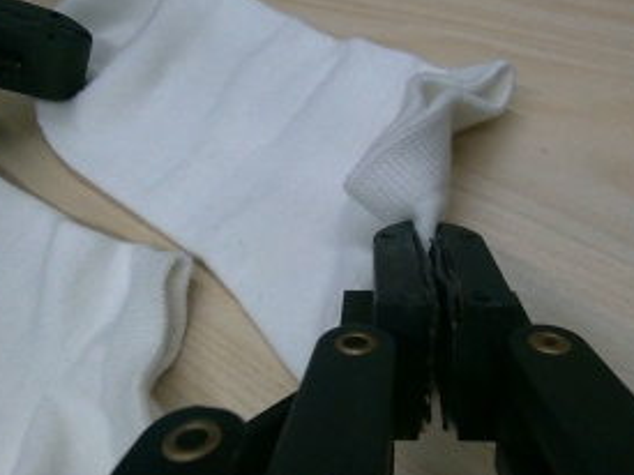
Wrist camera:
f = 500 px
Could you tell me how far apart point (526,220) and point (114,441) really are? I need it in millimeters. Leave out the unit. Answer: 107
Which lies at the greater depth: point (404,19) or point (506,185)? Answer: point (404,19)
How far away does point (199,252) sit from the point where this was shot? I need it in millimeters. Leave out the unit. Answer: 128
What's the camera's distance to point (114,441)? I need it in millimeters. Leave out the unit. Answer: 118
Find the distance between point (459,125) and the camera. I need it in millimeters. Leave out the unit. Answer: 116
